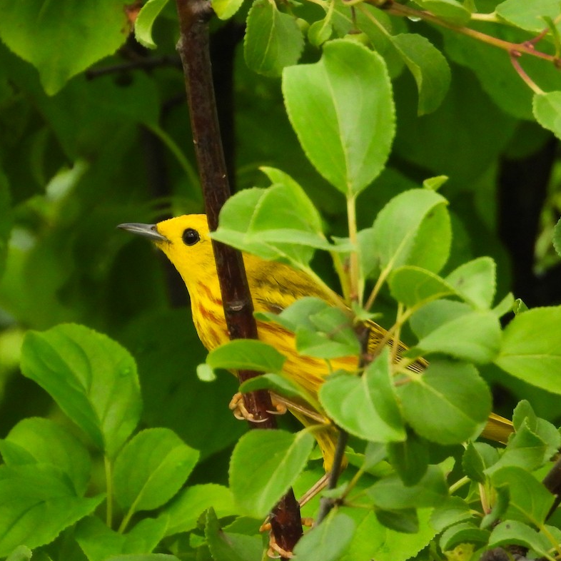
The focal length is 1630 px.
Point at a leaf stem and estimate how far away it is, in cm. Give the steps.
Location: (108, 489)
Edges: (107, 455), (110, 528)
Size in the image = √((110 − 107)² + (528 − 455)²) = 73 px
Physical size ≈ 2.3 cm
Distance = focal length × physical size ÷ size in the image = 1630 × 2.3 ÷ 73 = 51.4 cm
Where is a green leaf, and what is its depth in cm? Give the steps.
Location: (342, 113)
Edges: (332, 41), (355, 193)
Size in the image = √((355 − 332)² + (193 − 41)²) = 154 px
Physical size ≈ 3.5 cm
Distance = focal length × physical size ÷ size in the image = 1630 × 3.5 ÷ 154 = 37.0 cm
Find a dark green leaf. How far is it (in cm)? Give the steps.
Location: (86, 380)
Edges: (34, 332), (132, 431)
Size in the image = √((132 − 34)² + (431 − 332)²) = 139 px
Physical size ≈ 4.5 cm
Distance = focal length × physical size ÷ size in the image = 1630 × 4.5 ÷ 139 = 52.8 cm
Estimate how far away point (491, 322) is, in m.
0.35
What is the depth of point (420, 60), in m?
0.46
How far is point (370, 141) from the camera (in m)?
0.37
